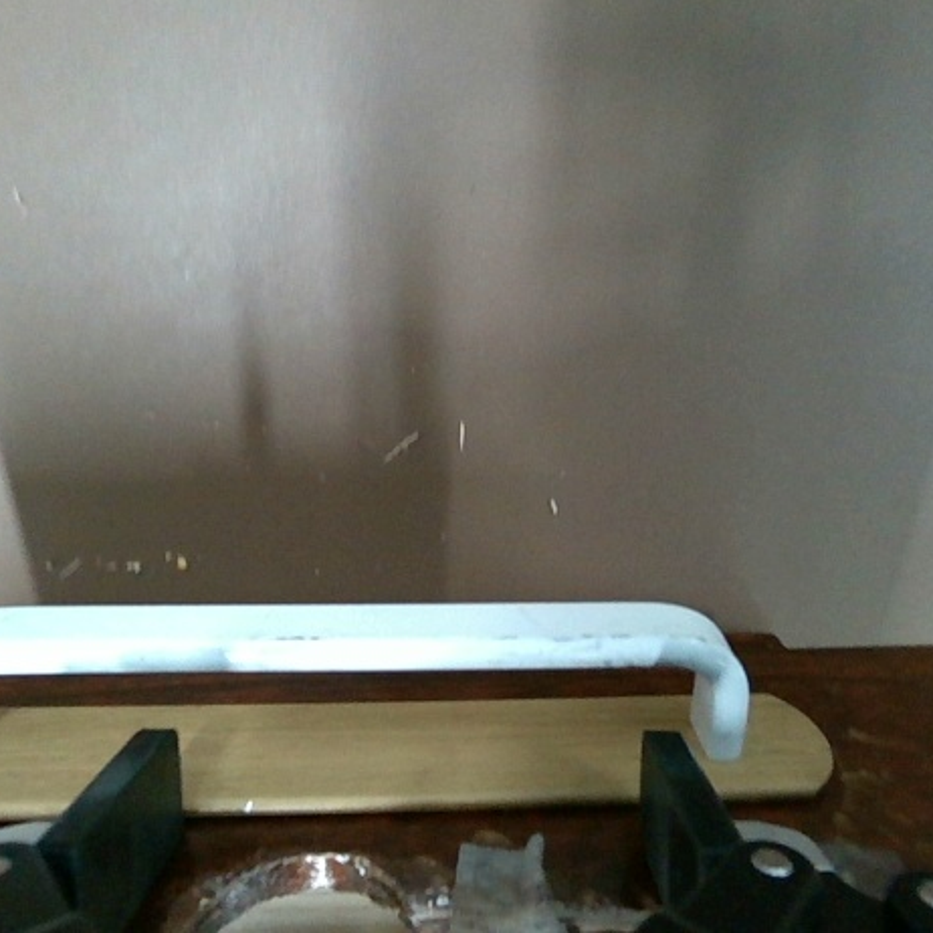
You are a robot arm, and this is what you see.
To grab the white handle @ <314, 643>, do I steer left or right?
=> left
